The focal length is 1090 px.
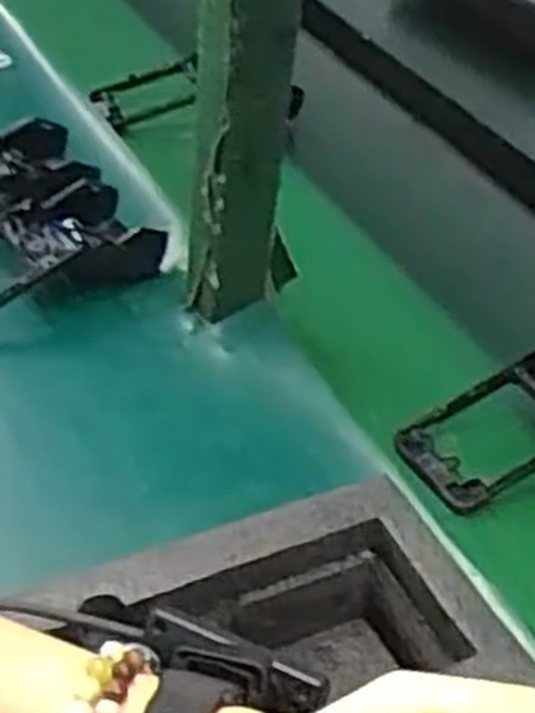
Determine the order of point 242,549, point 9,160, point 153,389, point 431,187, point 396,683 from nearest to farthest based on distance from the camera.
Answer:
point 396,683, point 242,549, point 153,389, point 9,160, point 431,187

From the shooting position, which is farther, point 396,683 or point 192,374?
point 192,374

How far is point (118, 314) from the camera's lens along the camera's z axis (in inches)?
28.86

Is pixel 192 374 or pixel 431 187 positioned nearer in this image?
pixel 192 374

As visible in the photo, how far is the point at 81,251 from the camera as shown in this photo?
0.724 meters

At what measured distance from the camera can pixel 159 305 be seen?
0.742m

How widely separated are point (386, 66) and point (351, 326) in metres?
0.420

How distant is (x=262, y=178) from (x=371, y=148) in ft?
1.100

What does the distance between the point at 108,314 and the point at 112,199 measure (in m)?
0.113

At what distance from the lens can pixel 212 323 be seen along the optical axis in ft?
2.357

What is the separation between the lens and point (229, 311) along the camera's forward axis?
717 millimetres

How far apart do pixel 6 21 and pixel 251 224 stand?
1.732ft

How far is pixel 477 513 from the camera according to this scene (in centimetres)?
61.8

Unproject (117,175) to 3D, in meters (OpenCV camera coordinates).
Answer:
(-0.110, -0.131, 0.811)

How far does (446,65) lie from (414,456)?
0.718m

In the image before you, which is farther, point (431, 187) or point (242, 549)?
point (431, 187)

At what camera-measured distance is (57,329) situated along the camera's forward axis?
71.8 centimetres

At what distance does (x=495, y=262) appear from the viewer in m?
0.912

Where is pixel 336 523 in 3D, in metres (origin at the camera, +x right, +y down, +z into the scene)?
(0.031, 0.075, 0.479)

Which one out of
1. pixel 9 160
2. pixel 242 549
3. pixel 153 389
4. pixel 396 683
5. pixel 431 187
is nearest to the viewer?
pixel 396 683

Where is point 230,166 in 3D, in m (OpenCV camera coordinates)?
(-0.022, -0.114, 0.672)

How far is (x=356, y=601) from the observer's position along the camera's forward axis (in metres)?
0.499

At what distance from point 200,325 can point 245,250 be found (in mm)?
58
